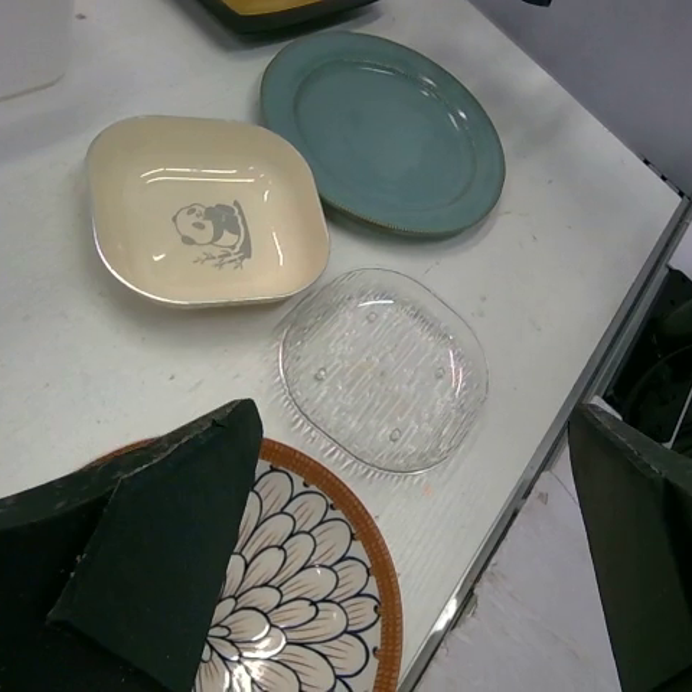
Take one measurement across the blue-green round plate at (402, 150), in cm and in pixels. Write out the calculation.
Actual size ≈ 22.0 cm
Opposite edges: (262, 77), (501, 187)
Size in pixels = √((501 - 262)² + (187 - 77)²) = 263 px
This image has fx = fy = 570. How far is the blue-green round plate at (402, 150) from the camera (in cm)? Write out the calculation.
Distance = focal length × actual size / size in pixels = 570 × 22.0 / 263 = 47.7 cm
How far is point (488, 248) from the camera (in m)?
0.50
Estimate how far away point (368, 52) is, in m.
0.52
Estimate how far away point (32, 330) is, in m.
0.33
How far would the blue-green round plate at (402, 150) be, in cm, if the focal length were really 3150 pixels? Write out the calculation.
Distance = focal length × actual size / size in pixels = 3150 × 22.0 / 263 = 263.5 cm
